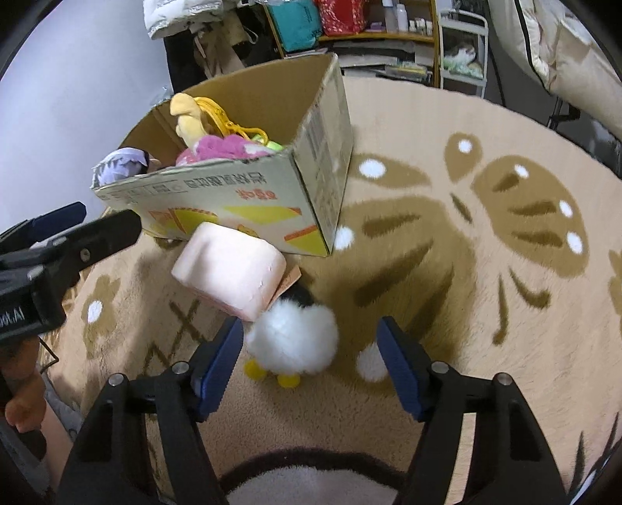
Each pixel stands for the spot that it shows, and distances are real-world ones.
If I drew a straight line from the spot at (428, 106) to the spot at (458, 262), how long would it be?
Roughly 261 mm
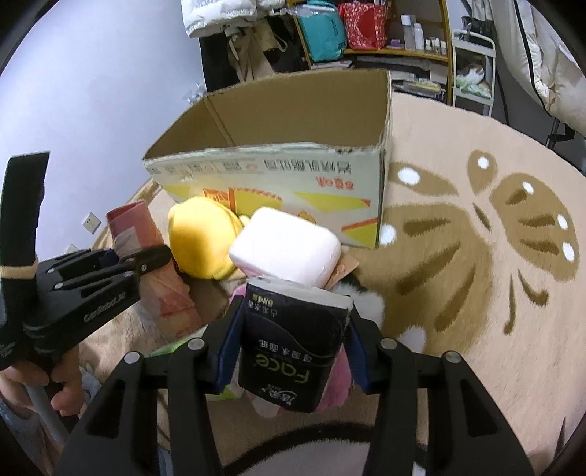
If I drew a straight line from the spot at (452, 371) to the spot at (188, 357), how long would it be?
Roughly 94 mm
